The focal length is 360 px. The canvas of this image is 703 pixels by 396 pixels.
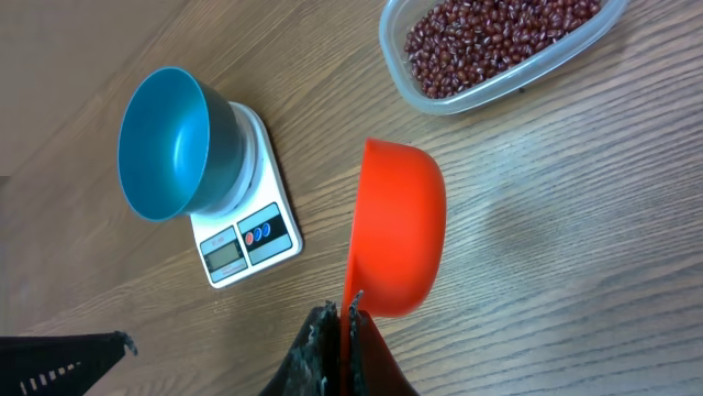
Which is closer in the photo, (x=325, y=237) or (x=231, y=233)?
(x=325, y=237)

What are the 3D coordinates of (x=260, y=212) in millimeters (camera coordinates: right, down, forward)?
(-100, 19, 410)

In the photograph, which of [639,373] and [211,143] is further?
[211,143]

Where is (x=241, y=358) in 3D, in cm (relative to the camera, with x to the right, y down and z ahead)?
(-13.3, 20.0, 44.0)

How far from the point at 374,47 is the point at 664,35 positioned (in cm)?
23.6

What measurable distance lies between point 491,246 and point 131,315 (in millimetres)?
557

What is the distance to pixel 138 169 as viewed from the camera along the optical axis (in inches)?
16.98

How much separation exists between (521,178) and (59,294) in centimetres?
83.8

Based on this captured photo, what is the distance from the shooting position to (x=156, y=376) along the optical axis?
20.57 inches

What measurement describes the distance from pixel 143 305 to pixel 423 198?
1.924 feet

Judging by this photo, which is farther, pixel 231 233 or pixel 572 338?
pixel 231 233

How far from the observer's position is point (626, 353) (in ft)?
0.828

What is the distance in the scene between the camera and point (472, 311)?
1.009 ft

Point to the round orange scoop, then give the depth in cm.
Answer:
[401,221], 10.2 cm

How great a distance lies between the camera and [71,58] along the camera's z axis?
0.592 m

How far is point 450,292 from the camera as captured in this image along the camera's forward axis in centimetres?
31.8

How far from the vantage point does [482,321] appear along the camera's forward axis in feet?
0.993

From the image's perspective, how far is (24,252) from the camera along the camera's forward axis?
790 millimetres
